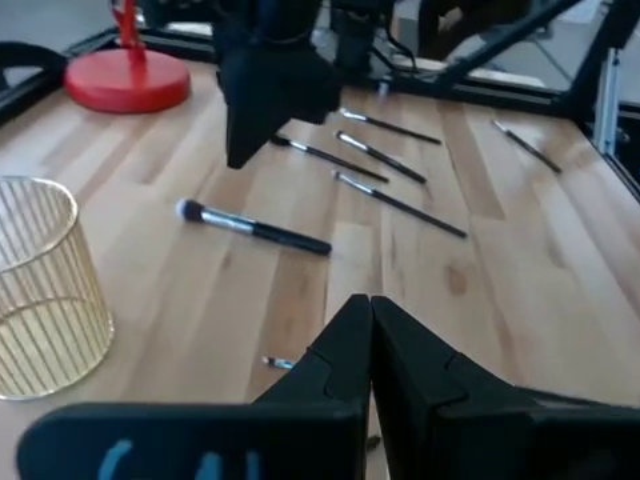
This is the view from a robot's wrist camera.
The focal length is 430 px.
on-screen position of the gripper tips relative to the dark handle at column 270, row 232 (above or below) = below
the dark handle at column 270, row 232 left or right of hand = left
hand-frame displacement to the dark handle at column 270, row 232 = 0.069 m left, then 0.063 m down, then 0.261 m forward
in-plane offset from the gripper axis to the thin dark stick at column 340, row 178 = 0.007 m left, then 0.036 m down
